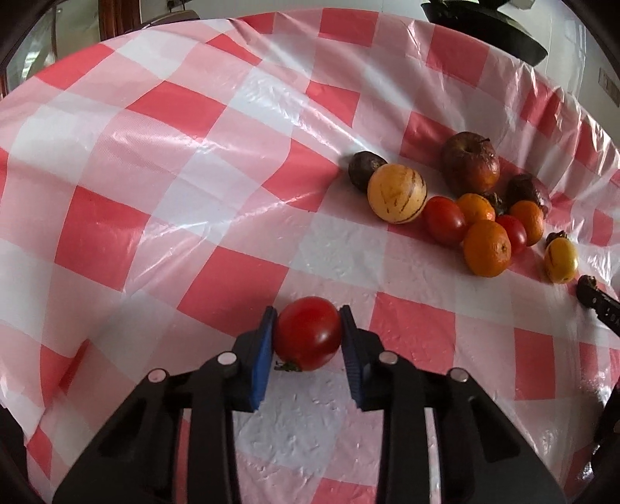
[request] Find the real distance, not the image one, between the red tomato @ (308,333) and the striped yellow melon @ (396,194). Roughly is fine.
[reply] roughly 11 cm
[request] From where this photo was taken, how far away is the striped yellow melon @ (396,194)? Roughly is fine.
[reply] roughly 15 cm
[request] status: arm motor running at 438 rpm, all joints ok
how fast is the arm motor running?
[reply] 438 rpm
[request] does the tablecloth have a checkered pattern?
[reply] yes, it does
[request] Depth reading at the spot at (326,328)? Roughly is fine.
[reply] roughly 10 cm
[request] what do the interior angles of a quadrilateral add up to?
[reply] they add up to 360 degrees.
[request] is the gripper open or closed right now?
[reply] it's partly open, with its fingers on either side of a round red fruit.
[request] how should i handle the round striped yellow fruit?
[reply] gently, so it doesn't bruise or roll
[request] How far from the camera would you say the apple @ (471,163) is? Roughly is fine.
[reply] roughly 17 cm
